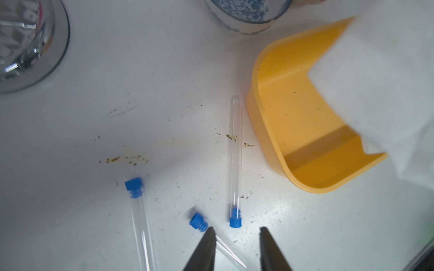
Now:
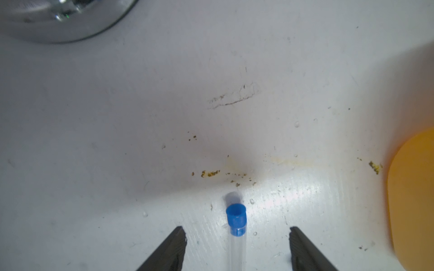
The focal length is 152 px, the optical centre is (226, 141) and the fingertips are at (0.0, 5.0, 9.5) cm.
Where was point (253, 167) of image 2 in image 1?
[144, 150]
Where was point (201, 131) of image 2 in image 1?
[103, 132]
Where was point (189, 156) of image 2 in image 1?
[96, 150]
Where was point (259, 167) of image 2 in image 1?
[148, 149]
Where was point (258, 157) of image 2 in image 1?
[146, 143]
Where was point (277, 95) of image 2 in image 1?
[152, 104]
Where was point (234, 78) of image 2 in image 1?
[120, 98]
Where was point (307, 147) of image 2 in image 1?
[180, 132]
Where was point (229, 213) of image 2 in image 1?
[128, 183]
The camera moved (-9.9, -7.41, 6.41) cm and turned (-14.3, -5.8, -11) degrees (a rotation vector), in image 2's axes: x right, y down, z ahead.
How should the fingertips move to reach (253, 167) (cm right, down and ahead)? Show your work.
Match in image 1: (144, 150)
Lens distortion: small
With the camera's turn undone = (144, 150) rotated by (14.3, 5.8, 11) degrees = (164, 98)
Shift in x = 164 - 253 = -89 px
Pixels from centre = 164 - 226 = -62 px
Depth = (focal length * move right - pixels from centre * move ahead) / shift = (152 * (-9.9) - (-62) * 6.41) / (-89) = (-1504.8 - (-397.42)) / (-89) = -1107.38 / (-89) = 12.4 cm
Right of the camera = (x - centre x) * depth / focal length = (253 - 226) * 12.4 / 152 = 2.2 cm
Down from the camera = (y - centre y) * depth / focal length = (167 - 141) * 12.4 / 152 = 2.1 cm
Offset = (right, down, depth) - fingertips = (2.2, 2.1, 12.4) - (0.0, 5.0, 9.5) = (2.2, -2.9, 2.9) cm
Between the fingers? no
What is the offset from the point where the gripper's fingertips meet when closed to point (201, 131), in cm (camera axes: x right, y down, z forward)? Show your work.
Match in image 1: (103, 132)
Lens distortion: small
With the camera's turn undone = (103, 132) rotated by (14.3, 5.8, 11) degrees = (127, 73)
Shift in x = 127 - 201 = -74 px
Pixels from centre = 127 - 226 = -99 px
Depth = (focal length * move right - pixels from centre * move ahead) / shift = (152 * (-9.9) - (-99) * 6.41) / (-74) = (-1504.8 - (-634.59)) / (-74) = -870.21 / (-74) = 11.8 cm
Right of the camera = (x - centre x) * depth / focal length = (201 - 226) * 11.8 / 152 = -1.9 cm
Down from the camera = (y - centre y) * depth / focal length = (131 - 141) * 11.8 / 152 = -0.8 cm
Offset = (right, down, depth) - fingertips = (-1.9, -0.8, 11.8) - (0.0, 5.0, 9.5) = (-1.9, -5.8, 2.3) cm
Between the fingers? no
